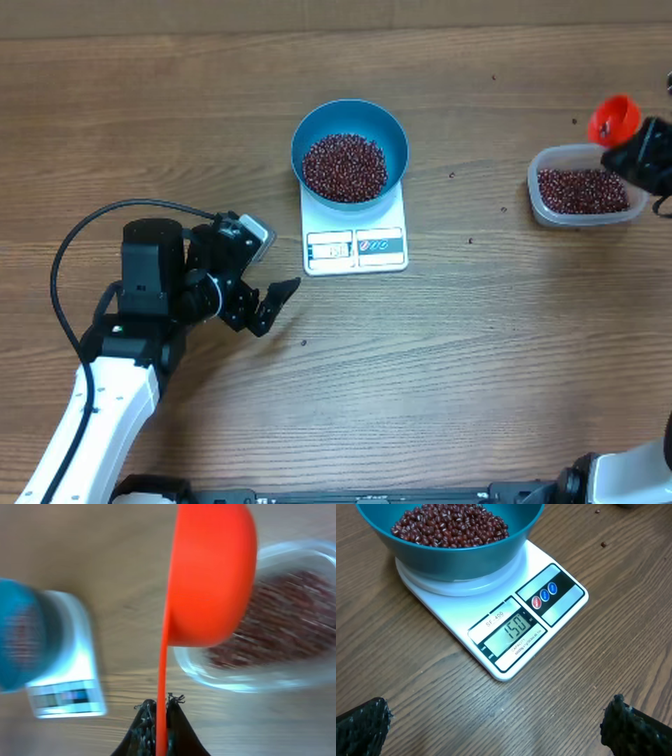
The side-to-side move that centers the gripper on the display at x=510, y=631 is 1.1 centimetres right.
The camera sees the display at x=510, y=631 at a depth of 23.3 centimetres.
